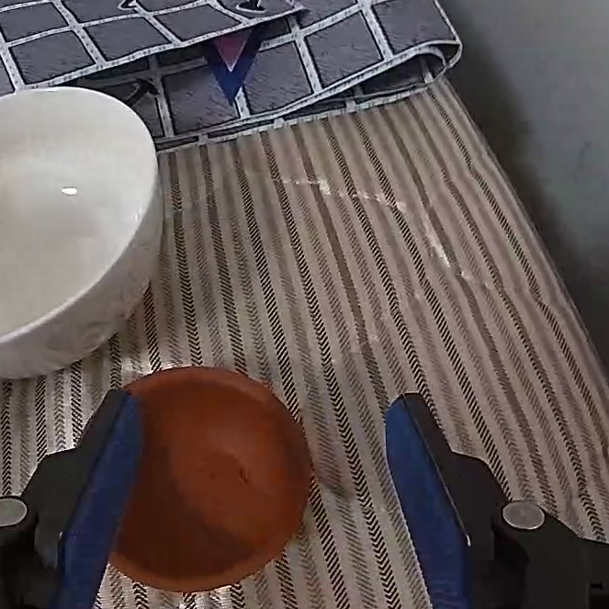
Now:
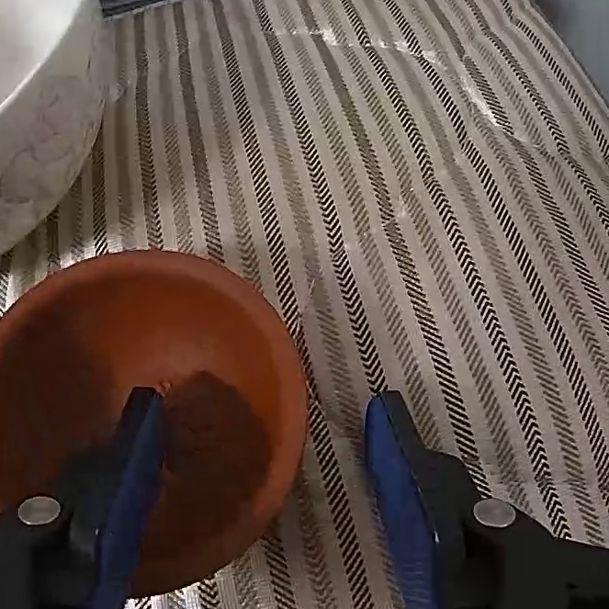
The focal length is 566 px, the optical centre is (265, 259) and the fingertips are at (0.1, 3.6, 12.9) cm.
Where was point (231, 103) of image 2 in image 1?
[249, 241]
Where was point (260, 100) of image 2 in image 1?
[271, 240]
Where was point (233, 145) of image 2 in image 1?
[250, 277]
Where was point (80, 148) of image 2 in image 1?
[145, 284]
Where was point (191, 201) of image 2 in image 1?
[221, 324]
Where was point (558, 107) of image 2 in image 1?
[498, 250]
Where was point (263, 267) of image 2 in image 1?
[274, 375]
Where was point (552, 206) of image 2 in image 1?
[485, 331]
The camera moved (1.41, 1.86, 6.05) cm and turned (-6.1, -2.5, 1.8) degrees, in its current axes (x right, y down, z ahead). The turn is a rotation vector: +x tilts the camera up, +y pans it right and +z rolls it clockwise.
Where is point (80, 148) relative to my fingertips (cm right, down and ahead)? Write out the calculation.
In image 1: (145, 284)
Lens distortion: too large to triangulate
Estimated depth ≈ 14.0 cm
Right of the camera ≈ -4.8 cm
Down from the camera ≈ -2.9 cm
Offset = (right, down, depth) - fingertips = (-4.8, -2.9, 14.0) - (0.1, 3.6, 12.9) = (-4.9, -6.5, 1.1) cm
Would closing now pinch that exact spot? no
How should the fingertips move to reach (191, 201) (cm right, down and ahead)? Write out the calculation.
In image 1: (221, 324)
Lens distortion: small
Without the rotation = (221, 324) rotated by (6.1, 2.5, -1.8) degrees = (247, 264)
Disparity in y = 264 - 201 = 63 px
Pixels from centre = 264 - 259 = 5 px
Depth = (focal length * move down - pixels from centre * move ahead) / disparity = (566 * 1.86 - 5 * 6.05) / 63 = (1052.76 - 30.25) / 63 = 1022.51 / 63 = 16.2 cm
Right of the camera = (x - centre x) * depth / focal length = (191 - 265) * 16.2 / 566 = -2.1 cm
Down from the camera = (y - centre y) * depth / focal length = (201 - 259) * 16.2 / 566 = -1.7 cm
Offset = (right, down, depth) - fingertips = (-2.1, -1.7, 16.2) - (0.1, 3.6, 12.9) = (-2.2, -5.3, 3.3) cm
Would closing now pinch that exact spot? no
